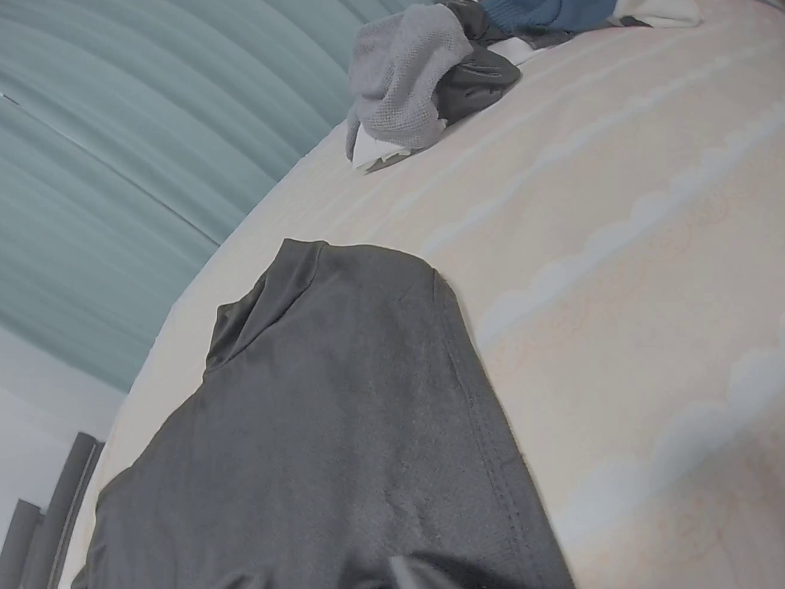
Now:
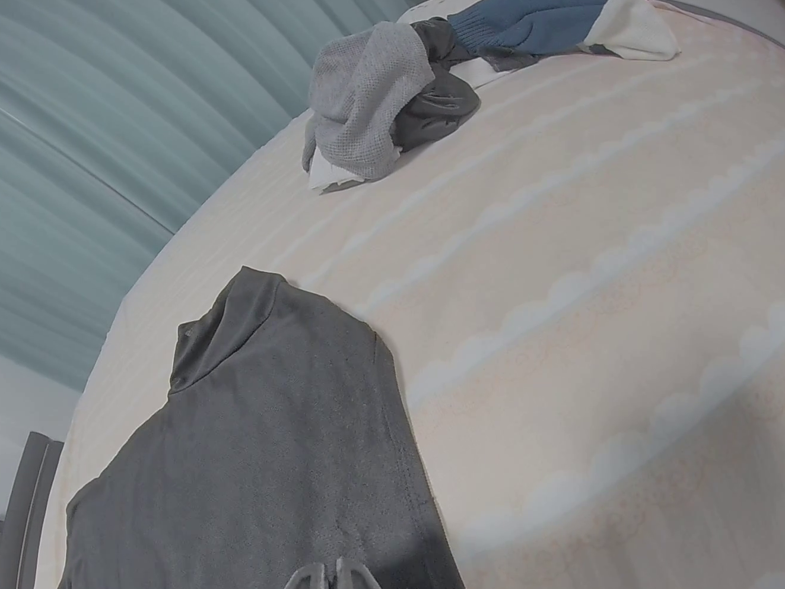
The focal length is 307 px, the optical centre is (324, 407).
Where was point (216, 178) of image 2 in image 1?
[262, 188]
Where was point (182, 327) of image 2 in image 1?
[221, 308]
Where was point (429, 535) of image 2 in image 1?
[517, 505]
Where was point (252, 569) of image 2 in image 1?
[272, 557]
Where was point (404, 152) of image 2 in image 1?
[450, 124]
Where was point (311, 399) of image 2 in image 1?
[356, 351]
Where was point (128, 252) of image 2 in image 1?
[177, 262]
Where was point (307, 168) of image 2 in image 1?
[350, 155]
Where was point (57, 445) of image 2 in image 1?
[101, 444]
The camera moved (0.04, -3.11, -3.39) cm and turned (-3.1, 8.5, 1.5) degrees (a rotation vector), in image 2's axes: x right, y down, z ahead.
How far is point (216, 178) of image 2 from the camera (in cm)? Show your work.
Match in image 1: (262, 188)
Lens distortion: too large to triangulate
Depth ≈ 118.0 cm
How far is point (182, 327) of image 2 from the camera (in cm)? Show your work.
Match in image 1: (221, 308)
Lens distortion: too large to triangulate
Depth ≈ 33.3 cm
